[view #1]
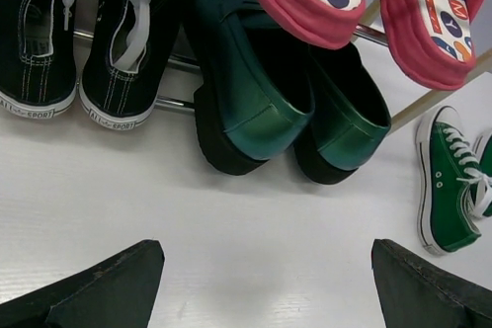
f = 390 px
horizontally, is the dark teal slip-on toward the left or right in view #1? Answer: right
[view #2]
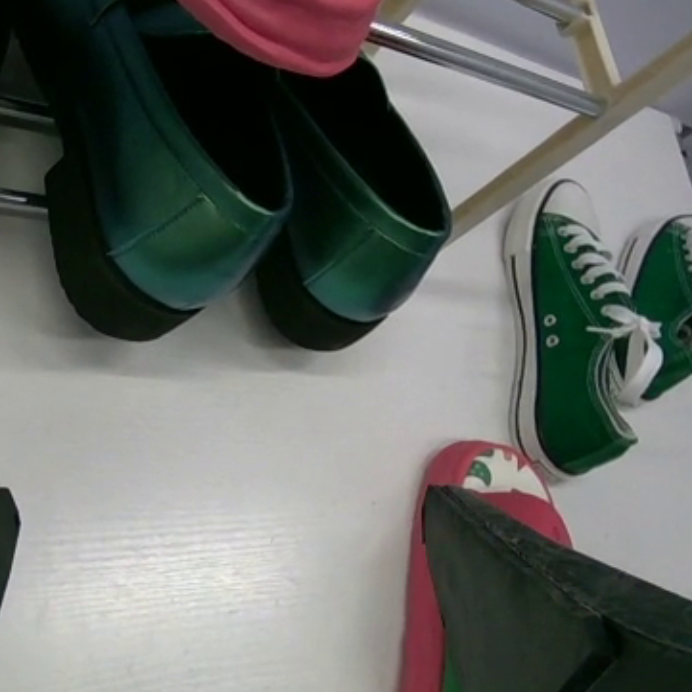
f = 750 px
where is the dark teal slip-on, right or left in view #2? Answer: left
